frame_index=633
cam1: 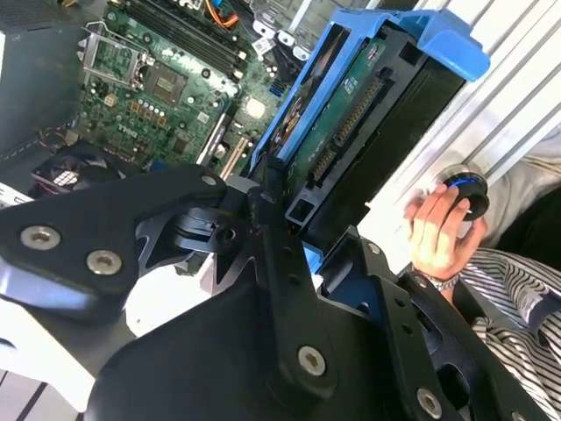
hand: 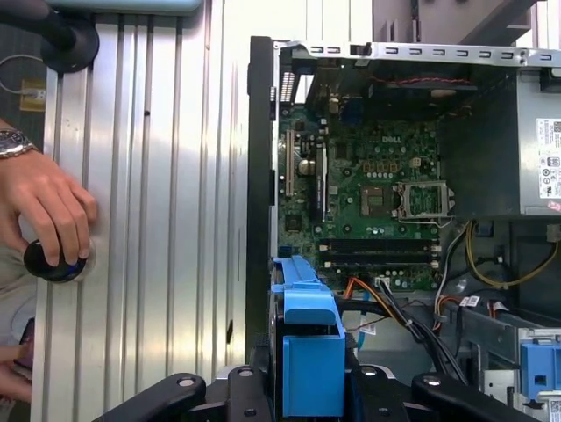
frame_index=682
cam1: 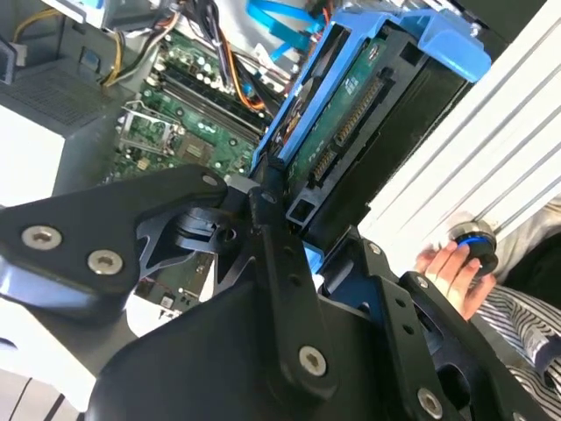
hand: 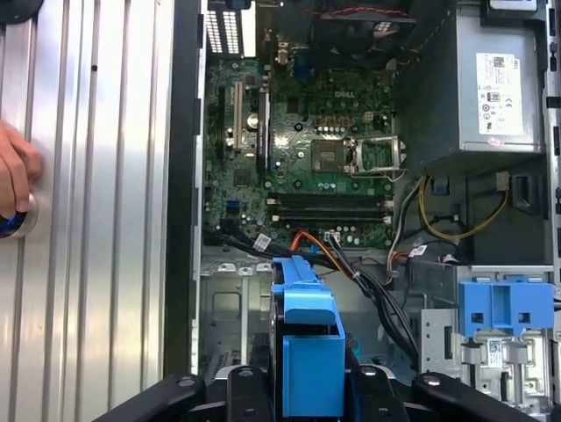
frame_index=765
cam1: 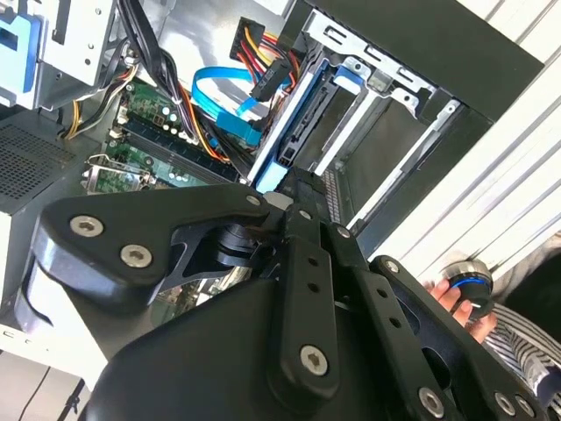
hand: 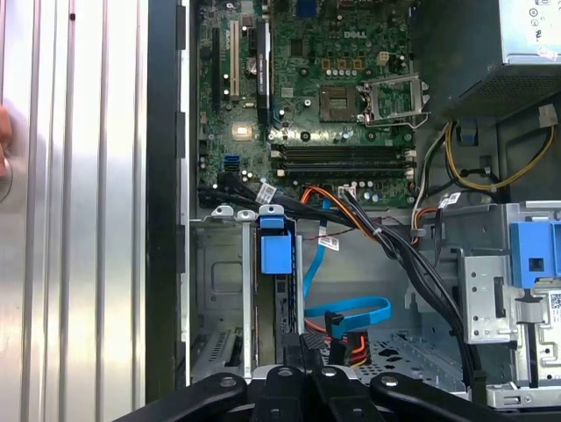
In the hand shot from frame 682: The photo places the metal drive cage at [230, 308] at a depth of forty-five centimetres.
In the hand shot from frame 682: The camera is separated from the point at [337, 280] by forty-six centimetres.
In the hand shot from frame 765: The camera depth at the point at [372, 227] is thirty-three centimetres.
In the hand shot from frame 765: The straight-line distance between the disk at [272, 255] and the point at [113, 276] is twenty-four centimetres.
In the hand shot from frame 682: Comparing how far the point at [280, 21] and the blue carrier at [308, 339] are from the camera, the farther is the point at [280, 21].
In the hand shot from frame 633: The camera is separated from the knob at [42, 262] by forty-one centimetres.
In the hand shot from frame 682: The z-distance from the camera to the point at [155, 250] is forty-five centimetres.
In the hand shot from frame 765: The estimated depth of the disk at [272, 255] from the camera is twenty-four centimetres.
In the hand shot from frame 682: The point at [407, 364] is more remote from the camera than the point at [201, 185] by twelve centimetres.
